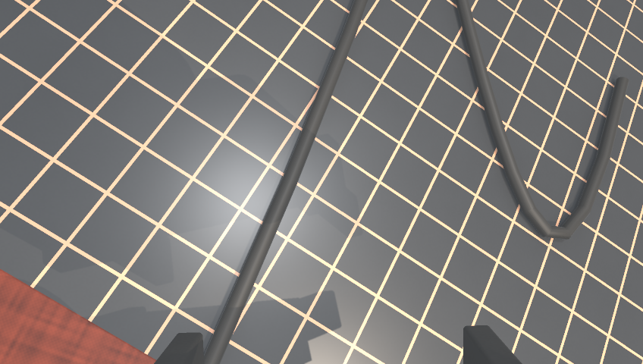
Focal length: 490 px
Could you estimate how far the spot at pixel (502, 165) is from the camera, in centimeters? 23.9
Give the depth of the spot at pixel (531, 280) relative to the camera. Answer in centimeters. 22.7
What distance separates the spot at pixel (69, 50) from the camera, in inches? 7.5
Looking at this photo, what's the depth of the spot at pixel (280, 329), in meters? 0.187
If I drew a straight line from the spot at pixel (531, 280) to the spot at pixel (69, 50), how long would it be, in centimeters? 22.1
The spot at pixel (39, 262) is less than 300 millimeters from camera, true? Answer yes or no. yes
